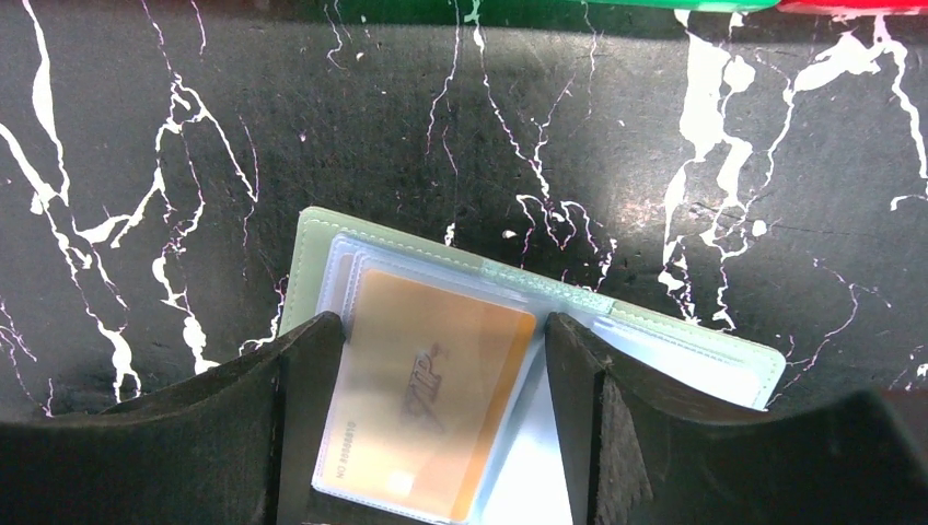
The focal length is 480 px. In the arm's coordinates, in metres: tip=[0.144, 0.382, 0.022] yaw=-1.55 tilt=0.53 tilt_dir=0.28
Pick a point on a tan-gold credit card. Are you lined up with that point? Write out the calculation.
Tan-gold credit card: at (436, 347)
Spot straight below the gripper: (439, 323)
Error right in the image ≈ -0.001 m
Error up in the image ≈ -0.008 m
Image right, in the arm's axes = (cos(yaw), sin(yaw)) = (cos(-1.55), sin(-1.55)) = (0.021, -1.000)
Image up, in the arm's axes = (-sin(yaw), cos(yaw)) = (1.000, 0.021)
Move = error right × image right + error up × image up = -0.001 × (0.021, -1.000) + (-0.008) × (1.000, 0.021) = (-0.008, 0.001) m
Goal = tip + move = (0.144, 0.382) + (-0.008, 0.001) = (0.136, 0.383) m
Distance to move = √((-0.008)² + 0.001²) = 0.008 m
Lined up (within 0.02 m)? 0.008 < 0.02, so yes
